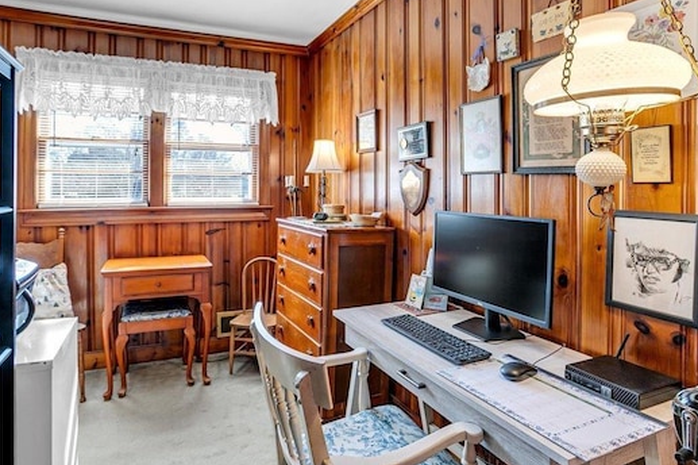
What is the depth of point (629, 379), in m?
1.199
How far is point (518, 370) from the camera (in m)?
1.336
